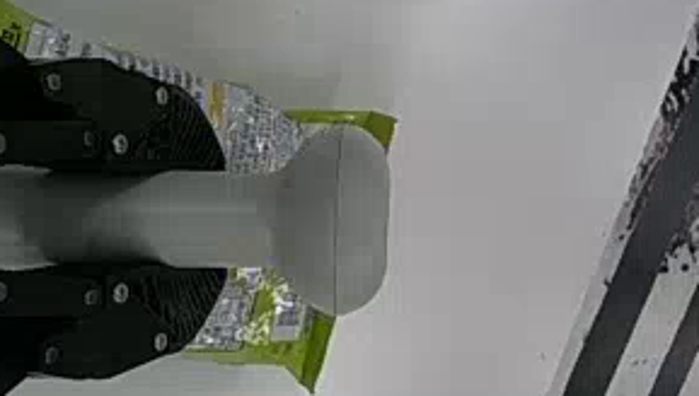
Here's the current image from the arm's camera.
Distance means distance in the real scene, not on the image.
measured distance the spot at pixel column 407, row 97 to the spot at pixel column 27, row 42:
0.213 m
the spot at pixel column 407, row 97 camera range:
0.348 m
depth reading for the spot at pixel column 513, row 49:
0.381 m
the spot at pixel column 482, row 194 / the spot at pixel column 509, row 208 distance:
0.035 m
